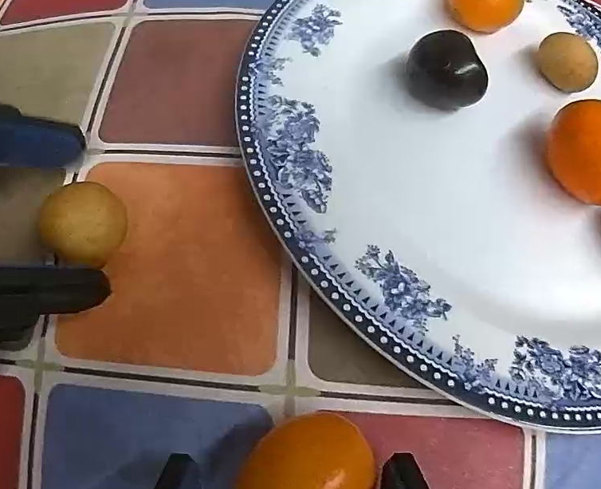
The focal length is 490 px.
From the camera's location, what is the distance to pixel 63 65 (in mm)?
178

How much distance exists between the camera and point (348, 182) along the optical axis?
0.152 meters

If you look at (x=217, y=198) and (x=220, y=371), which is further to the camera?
(x=217, y=198)

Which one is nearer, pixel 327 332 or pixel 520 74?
pixel 327 332

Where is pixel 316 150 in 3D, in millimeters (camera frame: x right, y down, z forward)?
(5, -30, 154)

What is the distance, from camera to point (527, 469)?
0.127 metres

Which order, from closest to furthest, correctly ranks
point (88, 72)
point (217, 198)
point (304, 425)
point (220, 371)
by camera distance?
1. point (304, 425)
2. point (220, 371)
3. point (217, 198)
4. point (88, 72)

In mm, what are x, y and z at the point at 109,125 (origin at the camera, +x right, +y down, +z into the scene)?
(-68, -45, 166)

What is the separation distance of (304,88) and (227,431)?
0.113 m

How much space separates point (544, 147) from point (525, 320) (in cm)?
7.4

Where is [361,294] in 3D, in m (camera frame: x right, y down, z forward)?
(0.017, 0.013, 0.133)

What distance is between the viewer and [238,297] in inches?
5.63

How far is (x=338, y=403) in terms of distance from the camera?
13.2cm

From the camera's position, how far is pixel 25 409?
125mm

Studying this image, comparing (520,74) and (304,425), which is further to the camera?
(520,74)

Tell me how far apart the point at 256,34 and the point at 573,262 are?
0.138m

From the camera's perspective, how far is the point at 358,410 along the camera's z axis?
13.2 cm

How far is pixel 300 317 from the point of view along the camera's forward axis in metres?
0.142

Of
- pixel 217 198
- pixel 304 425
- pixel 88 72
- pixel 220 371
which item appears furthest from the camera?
pixel 88 72

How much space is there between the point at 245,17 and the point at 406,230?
11.6 cm

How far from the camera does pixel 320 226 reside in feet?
0.462

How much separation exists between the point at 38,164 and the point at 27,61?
0.078 m

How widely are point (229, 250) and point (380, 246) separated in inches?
1.77
